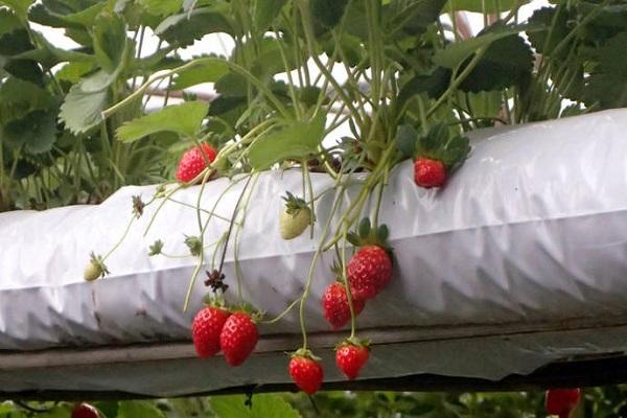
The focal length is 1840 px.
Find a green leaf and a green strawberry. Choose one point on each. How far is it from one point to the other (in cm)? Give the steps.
Green leaf: pixel (470, 46), depth: about 144.2 cm
Green strawberry: pixel (294, 216), depth: about 143.7 cm
Difference across the image: about 19.2 cm
Depth difference = 144.2 - 143.7 = 0.5 cm
Straight-line distance = sqrt(difference across the image^2 + depth difference^2) = sqrt(19.2^2 + 0.5^2) = 19.2 cm
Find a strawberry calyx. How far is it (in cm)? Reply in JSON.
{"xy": [433, 144], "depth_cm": 138.8}
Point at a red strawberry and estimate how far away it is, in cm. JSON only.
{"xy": [238, 338], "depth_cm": 142.4}
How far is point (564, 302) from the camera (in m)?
1.299
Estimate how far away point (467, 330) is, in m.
1.411
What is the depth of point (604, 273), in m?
1.254
